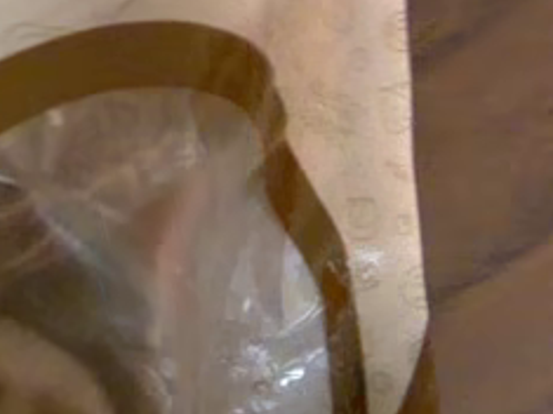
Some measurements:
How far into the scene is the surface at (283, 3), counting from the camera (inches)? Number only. 4.0
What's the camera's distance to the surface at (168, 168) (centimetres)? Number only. 9.8
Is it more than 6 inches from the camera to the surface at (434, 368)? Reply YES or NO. NO
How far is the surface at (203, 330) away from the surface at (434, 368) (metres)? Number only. 0.029
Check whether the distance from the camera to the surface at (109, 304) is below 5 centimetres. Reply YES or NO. NO
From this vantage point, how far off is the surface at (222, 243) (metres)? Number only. 0.097
